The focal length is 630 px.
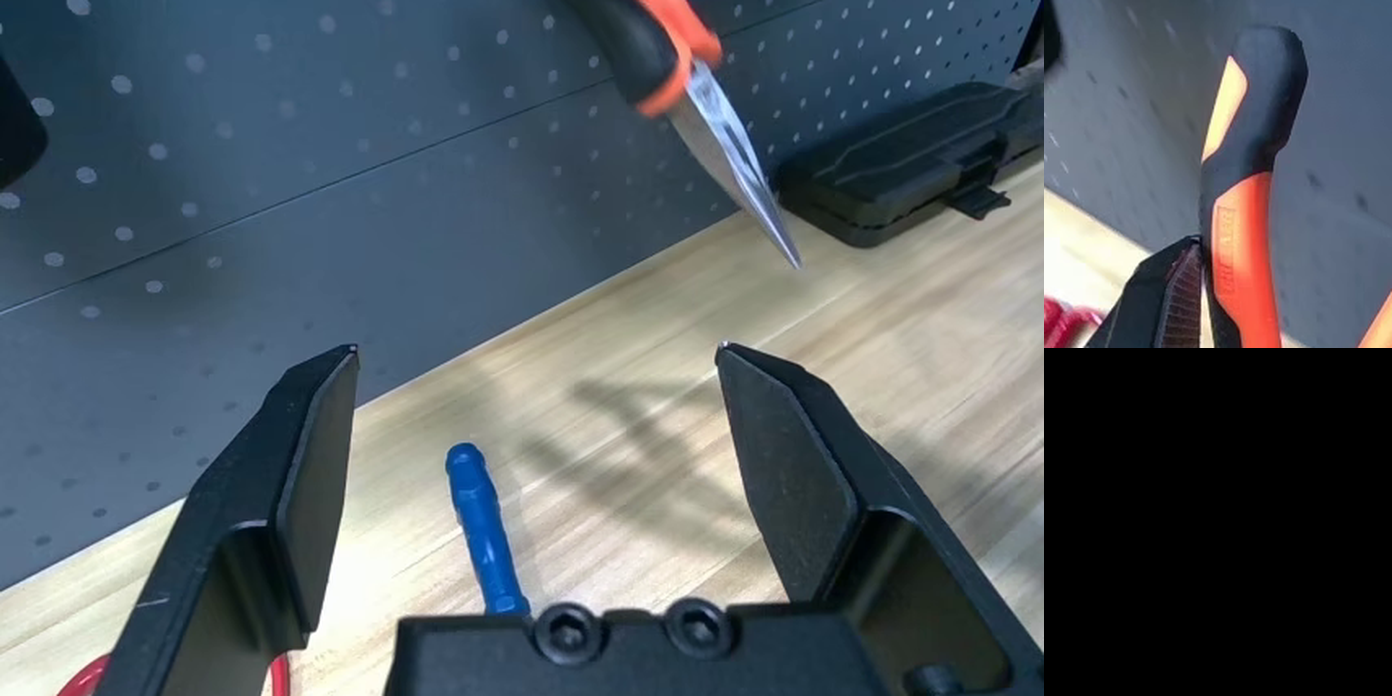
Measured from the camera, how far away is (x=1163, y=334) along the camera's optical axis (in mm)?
103

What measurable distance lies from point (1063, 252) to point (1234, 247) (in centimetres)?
30.7

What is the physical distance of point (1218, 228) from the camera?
5.29 inches

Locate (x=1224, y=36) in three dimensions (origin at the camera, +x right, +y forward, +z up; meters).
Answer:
(0.003, 0.260, 0.055)

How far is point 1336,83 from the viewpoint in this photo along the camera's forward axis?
0.769ft

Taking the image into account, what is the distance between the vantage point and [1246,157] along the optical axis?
134 mm

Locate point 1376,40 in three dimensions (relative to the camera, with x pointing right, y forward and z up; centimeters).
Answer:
(5.4, 21.1, 4.5)

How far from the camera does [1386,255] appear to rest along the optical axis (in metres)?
0.275

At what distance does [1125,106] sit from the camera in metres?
0.341

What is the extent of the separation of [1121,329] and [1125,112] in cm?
25.1

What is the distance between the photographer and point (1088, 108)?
36.9 cm

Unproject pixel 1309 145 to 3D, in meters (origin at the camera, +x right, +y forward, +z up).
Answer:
(0.039, 0.265, 0.012)

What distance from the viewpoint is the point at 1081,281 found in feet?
1.322

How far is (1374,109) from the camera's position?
9.03 inches
